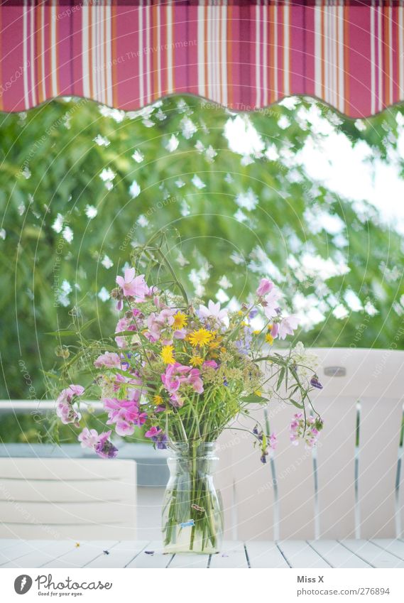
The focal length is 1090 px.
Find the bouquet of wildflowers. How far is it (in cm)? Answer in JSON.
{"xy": [189, 378], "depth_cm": 140.0}
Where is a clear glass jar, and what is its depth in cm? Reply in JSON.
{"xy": [192, 501], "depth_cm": 147.9}
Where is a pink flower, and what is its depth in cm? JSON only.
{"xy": [68, 405], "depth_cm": 143.2}
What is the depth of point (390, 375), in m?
2.04
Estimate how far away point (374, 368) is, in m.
2.06
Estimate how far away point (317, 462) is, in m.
2.01
